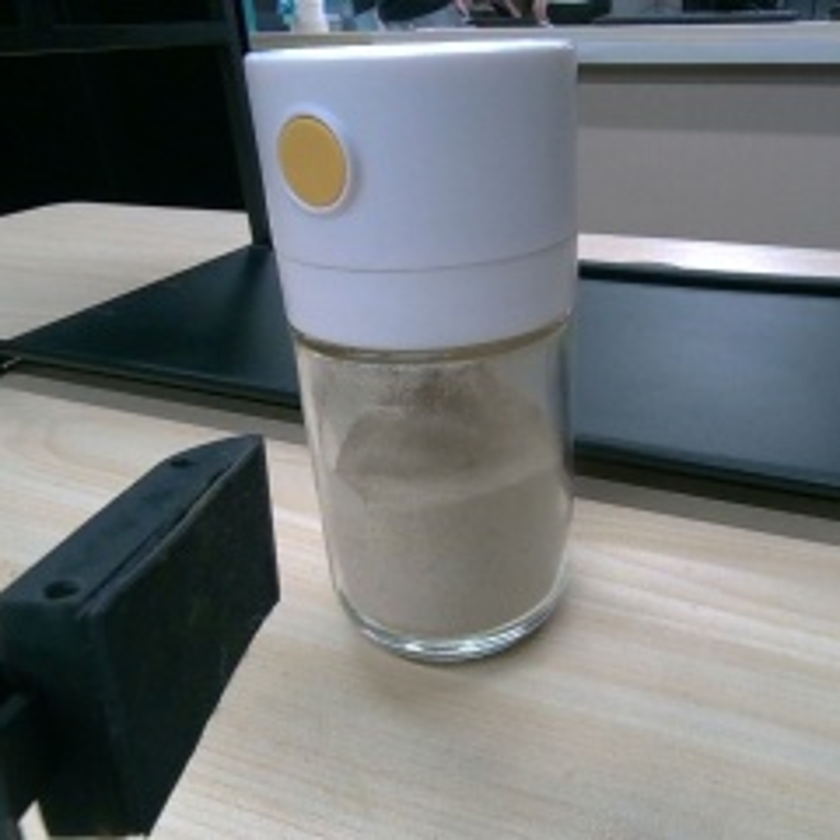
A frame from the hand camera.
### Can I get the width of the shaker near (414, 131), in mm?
51 mm

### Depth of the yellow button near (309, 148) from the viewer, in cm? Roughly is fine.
12 cm

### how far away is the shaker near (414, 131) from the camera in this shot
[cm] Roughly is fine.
11 cm

